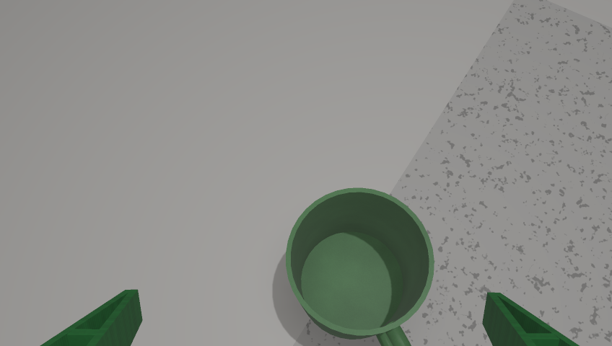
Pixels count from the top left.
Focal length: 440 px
The mug at column 360, row 264 sits 0.365 m from the camera.
The spot at column 278, row 207 appears at a camera distance of 0.391 m.
The estimated depth of the spot at column 530, row 80 from the camera is 0.425 m.
The range from the camera to the spot at column 602, row 70 is 0.425 m.
